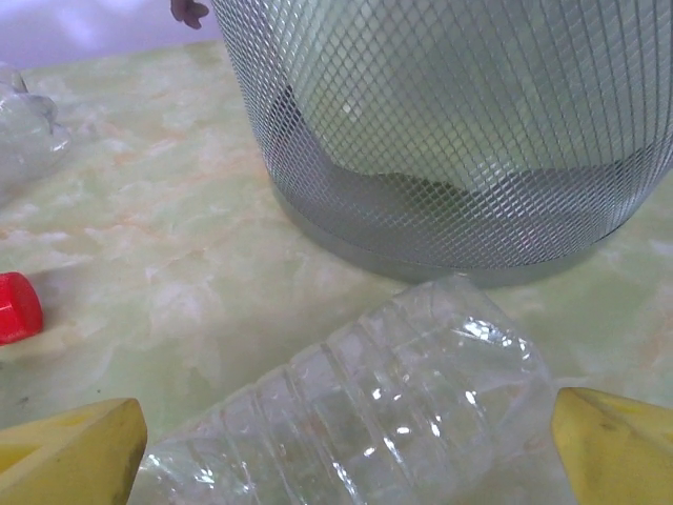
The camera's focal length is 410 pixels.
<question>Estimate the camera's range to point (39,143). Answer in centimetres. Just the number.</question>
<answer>27.9</answer>
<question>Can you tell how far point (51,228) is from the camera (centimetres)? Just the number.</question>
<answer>22.8</answer>
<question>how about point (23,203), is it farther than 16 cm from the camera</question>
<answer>yes</answer>
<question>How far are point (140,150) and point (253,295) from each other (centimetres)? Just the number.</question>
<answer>14.6</answer>
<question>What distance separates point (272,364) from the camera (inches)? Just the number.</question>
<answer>6.8</answer>
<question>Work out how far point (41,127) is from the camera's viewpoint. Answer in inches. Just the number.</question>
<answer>10.8</answer>
